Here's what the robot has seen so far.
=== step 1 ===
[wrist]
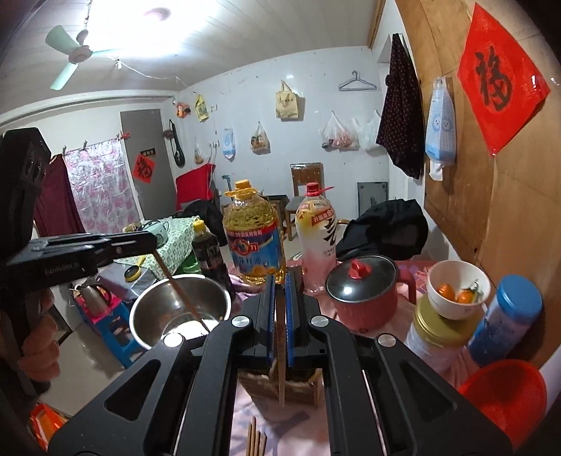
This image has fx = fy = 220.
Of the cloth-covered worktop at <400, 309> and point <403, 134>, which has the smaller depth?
cloth-covered worktop at <400, 309>
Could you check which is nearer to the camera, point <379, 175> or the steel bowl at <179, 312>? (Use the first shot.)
steel bowl at <179, 312>
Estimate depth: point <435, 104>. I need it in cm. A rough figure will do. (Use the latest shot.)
59
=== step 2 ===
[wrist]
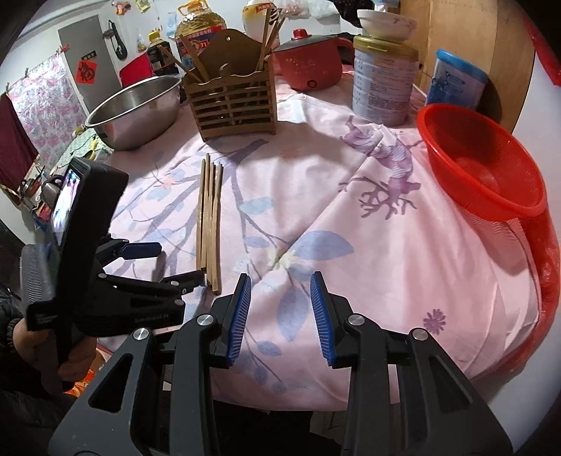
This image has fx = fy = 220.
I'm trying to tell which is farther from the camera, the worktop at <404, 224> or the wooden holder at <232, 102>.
wooden holder
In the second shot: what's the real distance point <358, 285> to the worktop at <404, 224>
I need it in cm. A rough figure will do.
10
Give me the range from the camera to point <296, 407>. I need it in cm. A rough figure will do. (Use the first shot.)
30
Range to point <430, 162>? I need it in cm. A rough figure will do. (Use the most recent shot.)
26
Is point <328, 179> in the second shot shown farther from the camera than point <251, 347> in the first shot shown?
Yep
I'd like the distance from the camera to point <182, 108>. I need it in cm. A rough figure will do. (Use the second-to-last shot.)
254
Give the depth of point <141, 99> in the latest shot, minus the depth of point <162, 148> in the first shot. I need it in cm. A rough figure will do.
-229
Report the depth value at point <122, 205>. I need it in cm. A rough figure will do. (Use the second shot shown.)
30
